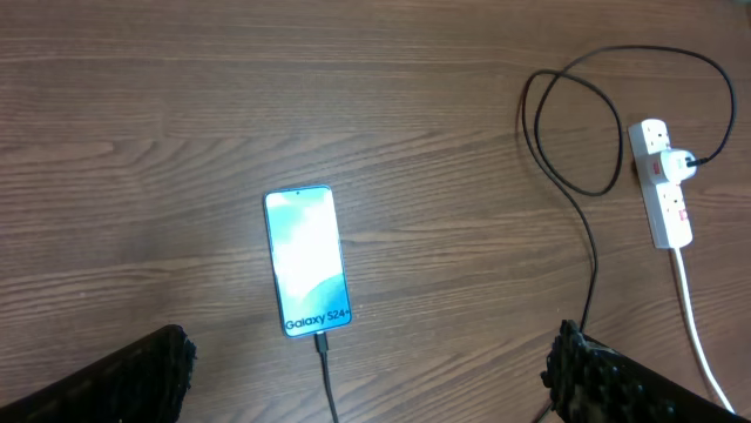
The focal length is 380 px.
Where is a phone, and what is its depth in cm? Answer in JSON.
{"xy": [300, 215], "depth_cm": 42.3}
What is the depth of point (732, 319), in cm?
64.8
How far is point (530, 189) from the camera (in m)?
0.543
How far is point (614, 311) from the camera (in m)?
0.565
